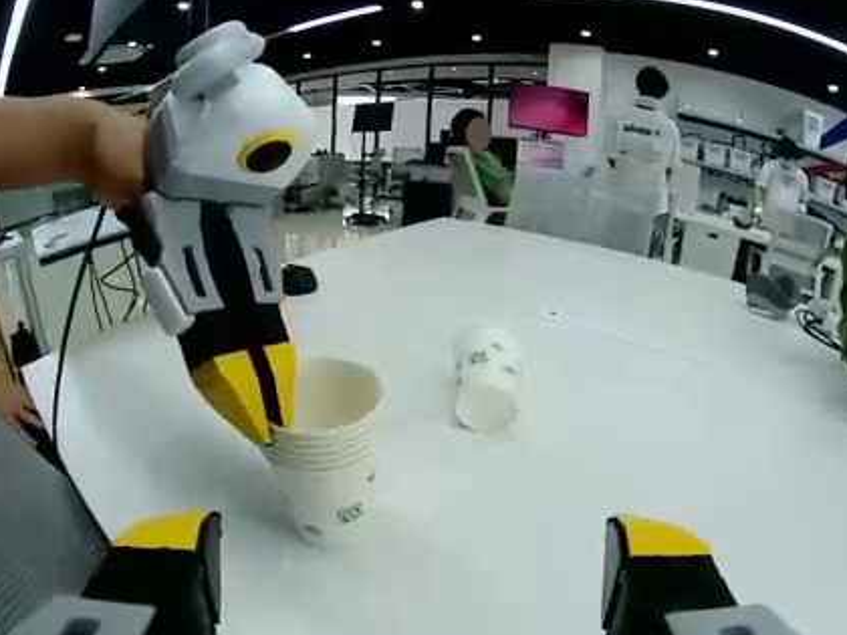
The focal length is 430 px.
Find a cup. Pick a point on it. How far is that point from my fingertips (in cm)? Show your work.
Where the fingertips would meet: pixel (444, 486), depth ~ 12.8 cm
Cup: pixel (491, 361), depth ~ 36.4 cm
Ahead = object depth - fingertip depth = 36.4 - 12.8 = 23.6 cm
Right of the fingertips ~ 6.0 cm
Down from the fingertips ~ -1.3 cm
Straight-line distance = sqrt(ahead**2 + right**2 + down**2) = sqrt(23.6**2 + 6.0**2 + (-1.3)**2) = 24.4 cm
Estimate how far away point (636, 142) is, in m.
2.03
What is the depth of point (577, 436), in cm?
35.7
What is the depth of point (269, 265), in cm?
22.8
